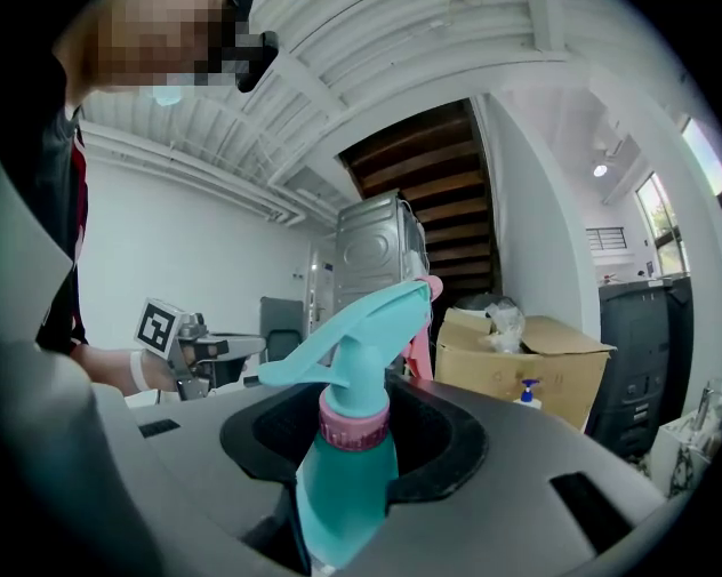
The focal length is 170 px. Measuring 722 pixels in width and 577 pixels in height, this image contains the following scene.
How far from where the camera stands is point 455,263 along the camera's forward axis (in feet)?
7.00

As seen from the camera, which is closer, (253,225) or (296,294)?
(253,225)

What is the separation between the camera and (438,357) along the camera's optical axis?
544 mm

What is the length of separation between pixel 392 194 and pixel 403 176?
2.487ft

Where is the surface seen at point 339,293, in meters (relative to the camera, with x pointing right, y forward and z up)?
(-0.137, 1.107, -0.030)

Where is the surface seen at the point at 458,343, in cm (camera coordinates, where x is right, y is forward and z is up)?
(35.5, 56.4, -20.0)

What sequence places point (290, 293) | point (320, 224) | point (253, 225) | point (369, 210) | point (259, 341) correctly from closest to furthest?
point (259, 341) < point (369, 210) < point (253, 225) < point (290, 293) < point (320, 224)

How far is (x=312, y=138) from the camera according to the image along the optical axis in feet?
3.79

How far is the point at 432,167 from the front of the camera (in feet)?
4.40

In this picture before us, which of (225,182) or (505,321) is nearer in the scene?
(505,321)

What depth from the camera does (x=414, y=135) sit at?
116.0cm

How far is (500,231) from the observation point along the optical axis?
1.67 meters

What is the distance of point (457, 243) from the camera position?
1924 mm

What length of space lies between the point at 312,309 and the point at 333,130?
2254 millimetres

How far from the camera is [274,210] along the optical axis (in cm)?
209.7

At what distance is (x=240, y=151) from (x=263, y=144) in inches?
12.45

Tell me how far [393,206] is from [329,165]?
3.303ft

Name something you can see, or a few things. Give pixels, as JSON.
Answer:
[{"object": "spray bottle", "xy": [346, 481]}]
